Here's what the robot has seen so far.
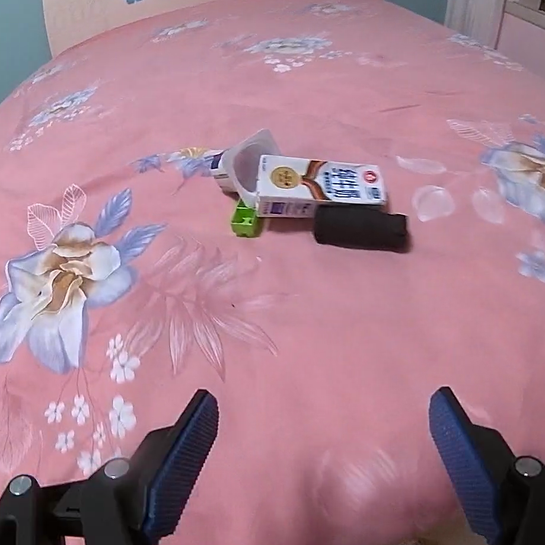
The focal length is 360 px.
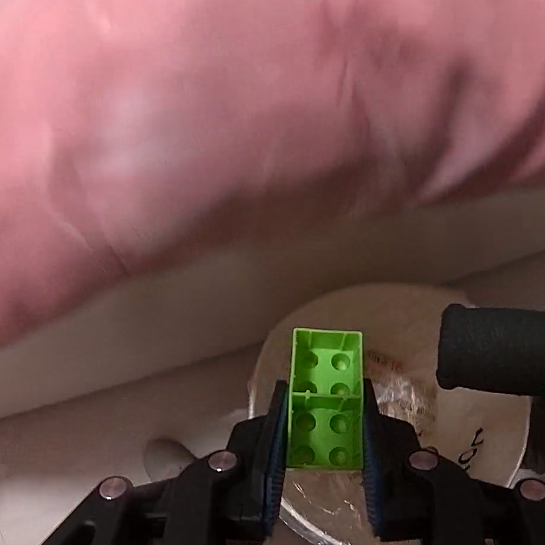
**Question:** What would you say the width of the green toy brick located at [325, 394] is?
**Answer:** About 2.2cm, judging by the image.

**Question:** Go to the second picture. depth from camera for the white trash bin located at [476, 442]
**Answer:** The white trash bin located at [476, 442] sits about 35.4cm away.

